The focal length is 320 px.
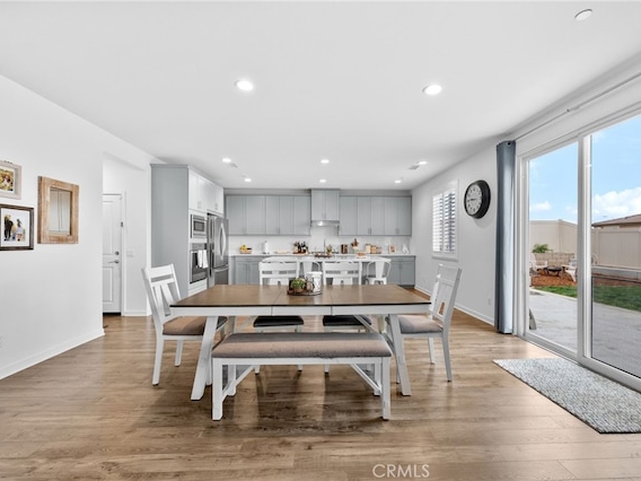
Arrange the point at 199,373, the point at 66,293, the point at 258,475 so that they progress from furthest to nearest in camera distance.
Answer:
the point at 66,293 > the point at 199,373 > the point at 258,475

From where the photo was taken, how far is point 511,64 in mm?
2362

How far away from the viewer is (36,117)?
10.1 feet

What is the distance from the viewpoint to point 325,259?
6.36 m

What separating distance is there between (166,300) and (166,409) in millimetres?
885

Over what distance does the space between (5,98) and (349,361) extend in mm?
3499

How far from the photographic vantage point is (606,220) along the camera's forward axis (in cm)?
270

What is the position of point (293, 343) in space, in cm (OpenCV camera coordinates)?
(-17, 67, 210)

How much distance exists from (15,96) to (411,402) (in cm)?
408

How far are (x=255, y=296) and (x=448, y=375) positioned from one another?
5.54 ft

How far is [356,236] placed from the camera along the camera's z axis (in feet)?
26.7

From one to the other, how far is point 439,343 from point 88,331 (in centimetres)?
401

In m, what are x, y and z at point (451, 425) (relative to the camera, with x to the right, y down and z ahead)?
(0.82, 1.15, 1.98)

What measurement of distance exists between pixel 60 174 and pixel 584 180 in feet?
16.7

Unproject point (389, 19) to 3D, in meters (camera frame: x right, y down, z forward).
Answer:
(0.42, -1.31, 1.91)

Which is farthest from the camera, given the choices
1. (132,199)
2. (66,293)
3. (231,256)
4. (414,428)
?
(231,256)

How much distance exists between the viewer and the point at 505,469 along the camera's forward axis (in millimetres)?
1595

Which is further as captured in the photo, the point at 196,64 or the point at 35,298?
the point at 35,298

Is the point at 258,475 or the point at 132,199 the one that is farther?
the point at 132,199

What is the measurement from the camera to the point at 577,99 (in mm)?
2868

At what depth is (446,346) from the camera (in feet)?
8.49

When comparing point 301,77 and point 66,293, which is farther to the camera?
point 66,293

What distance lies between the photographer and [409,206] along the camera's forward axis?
315 inches
